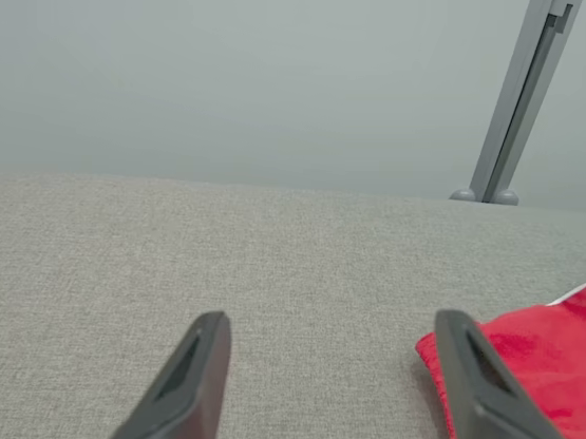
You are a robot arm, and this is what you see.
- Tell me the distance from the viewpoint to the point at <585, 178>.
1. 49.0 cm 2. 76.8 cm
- 2
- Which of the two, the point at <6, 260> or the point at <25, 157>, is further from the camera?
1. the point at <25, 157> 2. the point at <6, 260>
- 1
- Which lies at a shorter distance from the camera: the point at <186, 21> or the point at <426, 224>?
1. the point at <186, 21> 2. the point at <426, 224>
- 2
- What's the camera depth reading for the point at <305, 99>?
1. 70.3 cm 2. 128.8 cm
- 1
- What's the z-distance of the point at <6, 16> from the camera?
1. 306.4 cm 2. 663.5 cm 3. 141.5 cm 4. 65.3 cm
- 4
